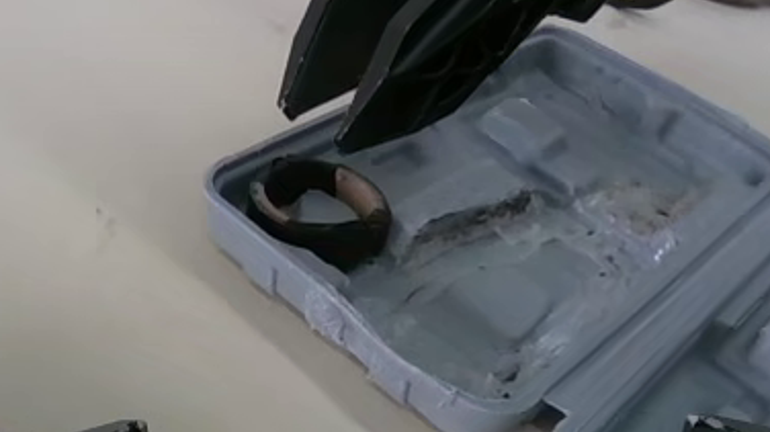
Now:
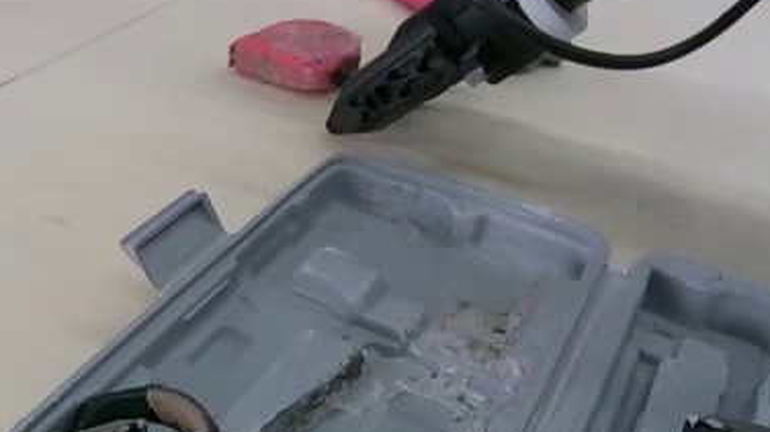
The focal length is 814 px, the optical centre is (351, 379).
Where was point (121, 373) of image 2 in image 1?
[317, 148]
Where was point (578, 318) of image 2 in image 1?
[744, 218]
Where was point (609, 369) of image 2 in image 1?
[761, 263]
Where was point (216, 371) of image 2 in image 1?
[395, 175]
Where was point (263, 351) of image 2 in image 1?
[441, 170]
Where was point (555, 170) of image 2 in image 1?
[758, 98]
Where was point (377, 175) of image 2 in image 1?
[584, 52]
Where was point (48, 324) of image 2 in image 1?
[254, 109]
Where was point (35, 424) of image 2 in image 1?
[238, 164]
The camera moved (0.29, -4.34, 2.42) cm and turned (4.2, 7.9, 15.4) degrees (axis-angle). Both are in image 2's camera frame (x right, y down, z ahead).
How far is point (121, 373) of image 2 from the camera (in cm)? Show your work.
Same point in image 1: (317, 148)
Lens distortion: small
Corrected for the turn = (317, 148) rotated by (-4.2, -7.9, -15.4) degrees = (153, 239)
Disparity in y = 239 - 373 = -134 px
Pixels from centre = 239 - 379 = -140 px
Depth = (focal length * move down - pixels from centre * move ahead) / disparity = (814 * (-4.34) - (-140) * 2.42) / (-134) = (-3532.76 - (-338.8)) / (-134) = -3193.96 / (-134) = 23.8 cm
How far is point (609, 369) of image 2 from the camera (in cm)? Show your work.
Same point in image 1: (761, 263)
Lens distortion: small
Corrected for the turn = (761, 263) rotated by (-4.2, -7.9, -15.4) degrees = (592, 244)
Disparity in y = 244 - 369 = -125 px
Pixels from centre = 244 - 379 = -135 px
Depth = (focal length * move down - pixels from centre * move ahead) / disparity = (814 * (-4.34) - (-135) * 2.42) / (-125) = (-3532.76 - (-326.7)) / (-125) = -3206.06 / (-125) = 25.6 cm
